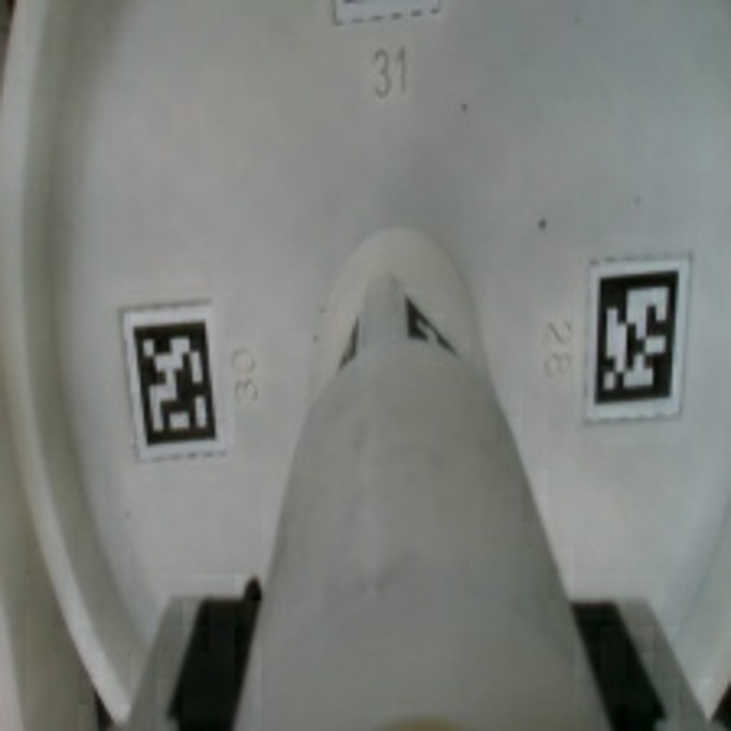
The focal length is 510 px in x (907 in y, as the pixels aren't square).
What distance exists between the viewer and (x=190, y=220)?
136 millimetres

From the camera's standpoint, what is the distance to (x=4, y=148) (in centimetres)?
12.3

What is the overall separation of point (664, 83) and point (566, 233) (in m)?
0.029

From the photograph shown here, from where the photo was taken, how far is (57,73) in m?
0.126

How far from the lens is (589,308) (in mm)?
137

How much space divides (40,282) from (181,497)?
0.159ft

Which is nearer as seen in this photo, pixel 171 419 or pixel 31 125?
pixel 31 125

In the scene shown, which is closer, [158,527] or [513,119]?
[513,119]

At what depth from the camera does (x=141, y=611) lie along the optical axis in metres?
0.157

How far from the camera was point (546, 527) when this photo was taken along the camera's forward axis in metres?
0.149

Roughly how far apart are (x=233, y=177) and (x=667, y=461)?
0.412 ft

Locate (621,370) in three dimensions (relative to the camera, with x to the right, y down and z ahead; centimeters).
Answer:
(6.8, 0.2, 13.9)

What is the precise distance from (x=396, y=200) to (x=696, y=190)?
75 millimetres

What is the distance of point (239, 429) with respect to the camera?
0.482 feet

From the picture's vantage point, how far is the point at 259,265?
0.138 meters

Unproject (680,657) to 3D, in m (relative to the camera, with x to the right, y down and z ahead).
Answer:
(0.089, 0.048, 0.148)

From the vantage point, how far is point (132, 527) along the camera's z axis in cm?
15.3

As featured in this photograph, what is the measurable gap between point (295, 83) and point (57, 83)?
2.28 inches

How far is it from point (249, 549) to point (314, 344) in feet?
0.137

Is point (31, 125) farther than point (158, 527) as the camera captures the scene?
No

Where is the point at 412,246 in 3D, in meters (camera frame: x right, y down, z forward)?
(0.011, -0.016, 0.133)
